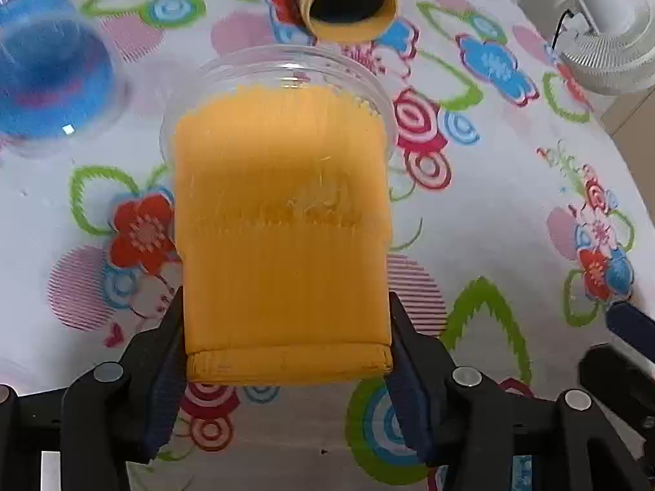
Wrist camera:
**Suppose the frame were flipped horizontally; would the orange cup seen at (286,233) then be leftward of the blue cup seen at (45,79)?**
Yes

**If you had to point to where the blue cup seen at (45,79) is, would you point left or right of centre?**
Left

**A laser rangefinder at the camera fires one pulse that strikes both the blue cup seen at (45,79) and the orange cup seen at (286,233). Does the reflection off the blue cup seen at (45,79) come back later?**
Yes

